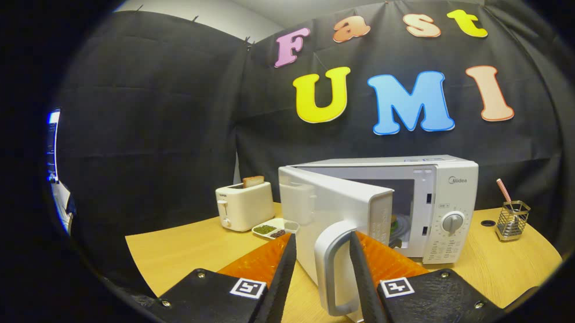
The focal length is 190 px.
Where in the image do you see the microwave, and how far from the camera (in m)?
(448, 199), 0.213 m

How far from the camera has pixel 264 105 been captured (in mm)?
1106

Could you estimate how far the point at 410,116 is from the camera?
60.8 centimetres

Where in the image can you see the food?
(394, 225)

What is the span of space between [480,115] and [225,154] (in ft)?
4.518

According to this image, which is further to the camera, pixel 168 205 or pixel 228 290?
pixel 168 205

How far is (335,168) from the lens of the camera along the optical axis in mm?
352

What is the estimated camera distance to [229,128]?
47.96 inches

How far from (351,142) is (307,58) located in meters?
0.629

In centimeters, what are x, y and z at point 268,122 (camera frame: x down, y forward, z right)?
(-25.8, 108.0, -11.5)

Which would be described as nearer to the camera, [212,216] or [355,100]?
[355,100]

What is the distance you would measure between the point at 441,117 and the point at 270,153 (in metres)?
0.877

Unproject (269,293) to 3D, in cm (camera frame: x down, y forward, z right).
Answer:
(7.1, 6.8, -1.3)

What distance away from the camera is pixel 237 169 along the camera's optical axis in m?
1.272

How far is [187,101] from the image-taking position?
38.73 inches

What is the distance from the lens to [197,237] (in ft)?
1.758

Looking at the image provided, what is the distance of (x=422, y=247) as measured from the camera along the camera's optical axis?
25.0 centimetres

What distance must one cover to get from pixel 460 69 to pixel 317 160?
83.0 centimetres

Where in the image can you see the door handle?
(328, 268)
